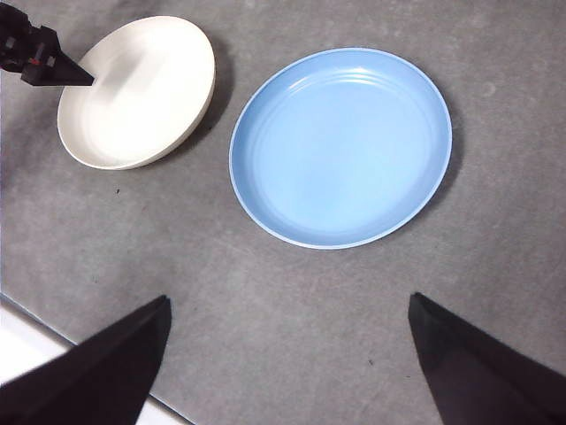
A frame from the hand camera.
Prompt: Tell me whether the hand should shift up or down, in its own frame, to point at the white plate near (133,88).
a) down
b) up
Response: b

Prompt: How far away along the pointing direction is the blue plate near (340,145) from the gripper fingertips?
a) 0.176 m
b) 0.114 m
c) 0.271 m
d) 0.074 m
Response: c

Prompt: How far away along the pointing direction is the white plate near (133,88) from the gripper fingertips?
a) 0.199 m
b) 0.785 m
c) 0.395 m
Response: c

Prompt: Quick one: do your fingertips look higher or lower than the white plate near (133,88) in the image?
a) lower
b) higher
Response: a

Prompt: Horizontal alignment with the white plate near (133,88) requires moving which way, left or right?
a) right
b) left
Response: b

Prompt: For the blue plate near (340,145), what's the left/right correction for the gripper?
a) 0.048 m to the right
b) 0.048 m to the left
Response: a

